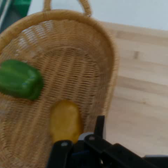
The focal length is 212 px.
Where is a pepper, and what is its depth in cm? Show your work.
Location: (20, 85)
Opposite edges: (15, 97), (25, 62)
Size in the image = sqrt((25 - 15)^2 + (97 - 62)^2) = 36 px
Physical size ≈ 6.9 cm
Depth = focal length * physical size / size in the image = 212 * 6.9 / 36 = 40.6 cm
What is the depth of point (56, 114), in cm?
36.5
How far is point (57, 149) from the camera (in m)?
0.115
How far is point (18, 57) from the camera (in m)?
0.473
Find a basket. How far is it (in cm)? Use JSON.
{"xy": [105, 63], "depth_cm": 44.1}
